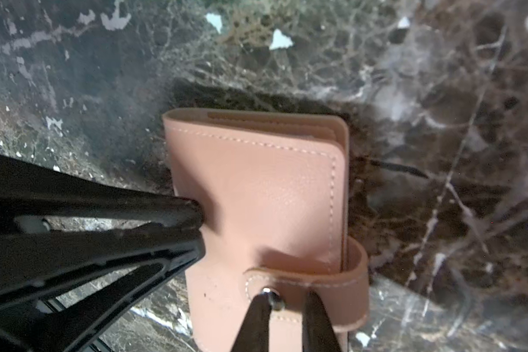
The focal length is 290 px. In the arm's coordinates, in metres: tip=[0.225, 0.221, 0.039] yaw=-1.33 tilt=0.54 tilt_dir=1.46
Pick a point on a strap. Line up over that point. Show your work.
Strap: at (342, 289)
Going straight down, the gripper lands at: (284, 302)
Offset right in the picture ~ 0.018 m
Offset up in the picture ~ 0.009 m
Picture right, in the arm's axes = (cos(yaw), sin(yaw)) = (cos(-1.33), sin(-1.33)) = (0.238, -0.971)
Picture up, in the arm's axes = (-sin(yaw), cos(yaw)) = (0.971, 0.238)
Move = offset right * picture right + offset up * picture up = 0.018 * (0.238, -0.971) + 0.009 * (0.971, 0.238) = (0.013, -0.015) m
Goal = tip + move = (0.225, 0.221) + (0.013, -0.015) = (0.238, 0.206) m
Distance to move = sqrt(0.013**2 + (-0.015)**2) = 0.01985 m
Lined up before the move (within 0.02 m)? 0.01985 < 0.02, so yes
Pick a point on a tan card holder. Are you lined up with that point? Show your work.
Tan card holder: at (261, 166)
Going straight down, the gripper lands at: (284, 302)
Offset right in the picture ~ -0.013 m
Offset up in the picture ~ 0.041 m
Picture right, in the arm's axes = (cos(yaw), sin(yaw)) = (cos(-1.33), sin(-1.33)) = (0.238, -0.971)
Picture up, in the arm's axes = (-sin(yaw), cos(yaw)) = (0.971, 0.238)
Move = offset right * picture right + offset up * picture up = -0.013 * (0.238, -0.971) + 0.041 * (0.971, 0.238) = (0.037, 0.022) m
Goal = tip + move = (0.225, 0.221) + (0.037, 0.022) = (0.262, 0.243) m
Distance to move = sqrt(0.037**2 + 0.022**2) = 0.043 m
Lined up (within 0.02 m)? 0.043 >= 0.02, so no
